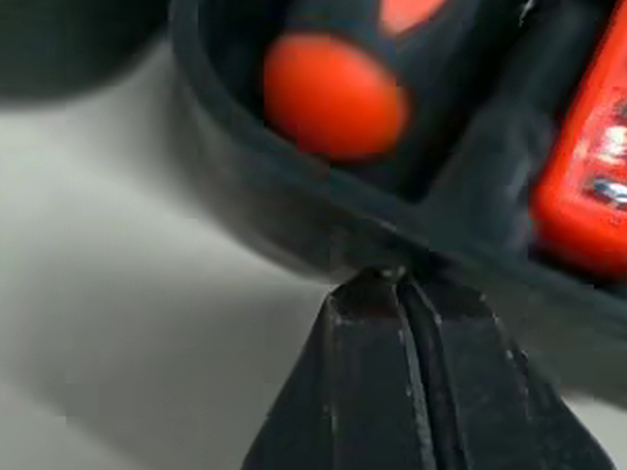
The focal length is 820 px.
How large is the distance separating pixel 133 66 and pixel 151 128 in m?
0.013

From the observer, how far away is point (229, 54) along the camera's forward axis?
11.3 cm

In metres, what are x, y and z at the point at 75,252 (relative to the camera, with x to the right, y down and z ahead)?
(-0.033, 0.002, 0.114)

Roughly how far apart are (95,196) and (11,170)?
1.4 centimetres

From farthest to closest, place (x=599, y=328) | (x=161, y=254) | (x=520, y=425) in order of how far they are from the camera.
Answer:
1. (x=161, y=254)
2. (x=599, y=328)
3. (x=520, y=425)

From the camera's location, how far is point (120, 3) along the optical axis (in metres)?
0.121

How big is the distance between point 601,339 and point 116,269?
64mm

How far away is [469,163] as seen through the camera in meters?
0.107

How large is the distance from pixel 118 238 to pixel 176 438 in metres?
0.030

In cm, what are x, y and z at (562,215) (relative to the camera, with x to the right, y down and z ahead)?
(3.1, -0.2, 10.1)

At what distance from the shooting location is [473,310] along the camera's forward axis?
8.6 cm

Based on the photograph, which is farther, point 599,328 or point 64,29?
point 64,29

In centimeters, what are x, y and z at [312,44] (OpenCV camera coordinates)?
(0.0, -2.5, 10.8)

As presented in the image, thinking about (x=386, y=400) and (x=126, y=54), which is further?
(x=126, y=54)

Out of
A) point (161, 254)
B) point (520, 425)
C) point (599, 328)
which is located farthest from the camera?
point (161, 254)

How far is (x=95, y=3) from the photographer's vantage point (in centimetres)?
11.8

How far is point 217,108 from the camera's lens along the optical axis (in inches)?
3.97

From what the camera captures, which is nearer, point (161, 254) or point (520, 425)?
point (520, 425)

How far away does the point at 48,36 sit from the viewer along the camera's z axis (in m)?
0.118

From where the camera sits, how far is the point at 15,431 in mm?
103

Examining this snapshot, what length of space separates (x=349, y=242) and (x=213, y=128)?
22 millimetres

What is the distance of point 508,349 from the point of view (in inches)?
3.04
